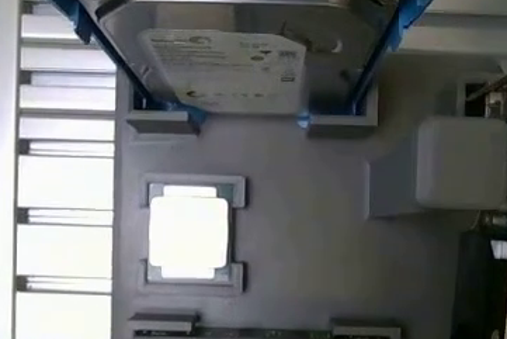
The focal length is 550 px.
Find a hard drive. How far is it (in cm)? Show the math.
Position in the image: (218, 21)
Edges: (65, 12), (408, 25)
Size in the image = √((408 - 65)² + (25 - 12)²) = 343 px
Actual size ≈ 11.2 cm
Distance = focal length × actual size / size in the image = 550 × 11.2 / 343 = 18.0 cm
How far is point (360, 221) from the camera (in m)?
0.31
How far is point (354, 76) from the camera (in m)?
0.24
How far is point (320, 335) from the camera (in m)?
0.31
